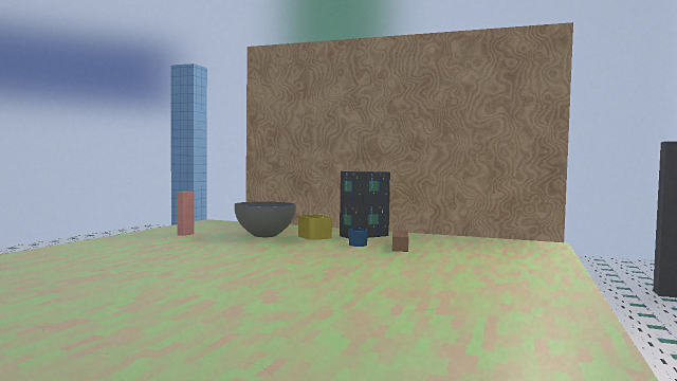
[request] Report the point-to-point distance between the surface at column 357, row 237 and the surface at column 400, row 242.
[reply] About 4.1 inches
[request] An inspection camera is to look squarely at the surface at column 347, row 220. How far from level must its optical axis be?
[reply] About 0°
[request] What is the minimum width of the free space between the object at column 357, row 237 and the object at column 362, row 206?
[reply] About 2.4 inches
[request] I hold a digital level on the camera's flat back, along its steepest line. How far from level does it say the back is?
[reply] About 87°
